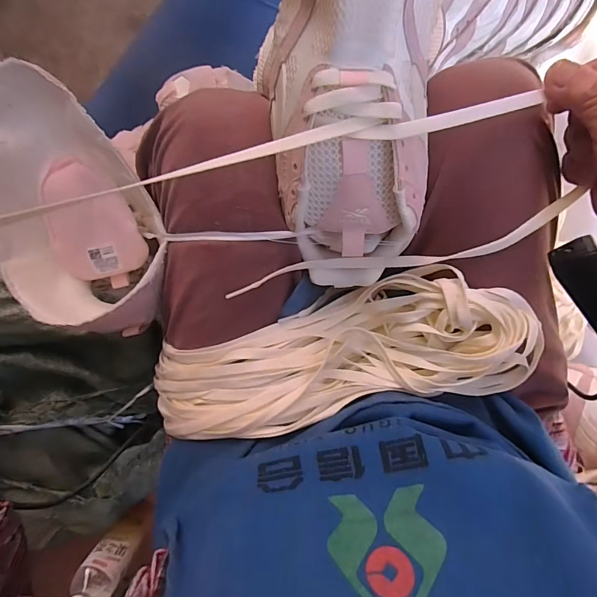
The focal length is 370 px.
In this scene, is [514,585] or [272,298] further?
[272,298]

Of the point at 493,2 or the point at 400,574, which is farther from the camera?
the point at 493,2

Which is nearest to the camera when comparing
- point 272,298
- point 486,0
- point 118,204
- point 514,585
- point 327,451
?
point 514,585

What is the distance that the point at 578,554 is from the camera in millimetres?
186

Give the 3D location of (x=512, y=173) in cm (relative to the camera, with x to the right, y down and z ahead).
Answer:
(14.1, -8.2, 23.5)

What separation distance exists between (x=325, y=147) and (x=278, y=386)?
17.4 centimetres

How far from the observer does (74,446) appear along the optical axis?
61.7cm

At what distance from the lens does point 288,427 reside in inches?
11.25

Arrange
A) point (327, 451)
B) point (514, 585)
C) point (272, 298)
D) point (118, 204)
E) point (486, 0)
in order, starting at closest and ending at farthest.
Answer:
point (514, 585) < point (327, 451) < point (272, 298) < point (118, 204) < point (486, 0)

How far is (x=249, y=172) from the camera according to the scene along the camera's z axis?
0.830 feet

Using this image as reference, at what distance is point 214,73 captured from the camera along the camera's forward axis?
17.98 inches

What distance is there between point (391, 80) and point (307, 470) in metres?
0.247

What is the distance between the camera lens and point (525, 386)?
30.2cm

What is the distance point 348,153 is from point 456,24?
0.456m

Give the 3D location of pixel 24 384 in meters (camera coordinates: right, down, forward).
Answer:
(-0.409, 0.127, 0.582)

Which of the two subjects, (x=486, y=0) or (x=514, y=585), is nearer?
(x=514, y=585)

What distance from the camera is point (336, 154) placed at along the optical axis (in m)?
0.221

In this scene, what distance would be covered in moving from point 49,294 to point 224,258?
7.09 inches

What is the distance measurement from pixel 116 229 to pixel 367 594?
32.8cm

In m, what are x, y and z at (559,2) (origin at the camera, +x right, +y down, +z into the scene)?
(0.379, -0.430, 0.507)

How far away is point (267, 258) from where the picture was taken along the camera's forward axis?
0.276 m

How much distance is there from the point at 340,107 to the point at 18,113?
27.2 centimetres

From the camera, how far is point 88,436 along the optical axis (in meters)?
0.627
